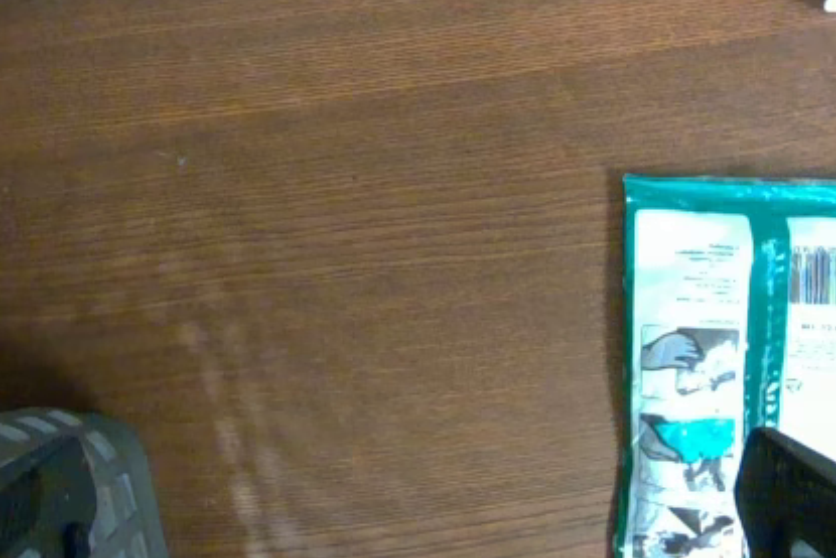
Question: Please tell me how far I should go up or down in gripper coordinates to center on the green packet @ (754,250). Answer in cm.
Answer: You'd move 9 centimeters down.

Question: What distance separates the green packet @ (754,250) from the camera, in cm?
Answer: It's roughly 35 centimeters from the lens.

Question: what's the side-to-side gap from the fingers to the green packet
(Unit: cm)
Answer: For the green packet: 18 centimeters right.

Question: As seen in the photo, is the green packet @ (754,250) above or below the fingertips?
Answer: The green packet @ (754,250) appears above the fingertips in the photo.

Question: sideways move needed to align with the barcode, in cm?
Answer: About 21 centimeters right, I think.

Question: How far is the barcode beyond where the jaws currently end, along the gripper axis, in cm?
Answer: About 23 centimeters, forward only.

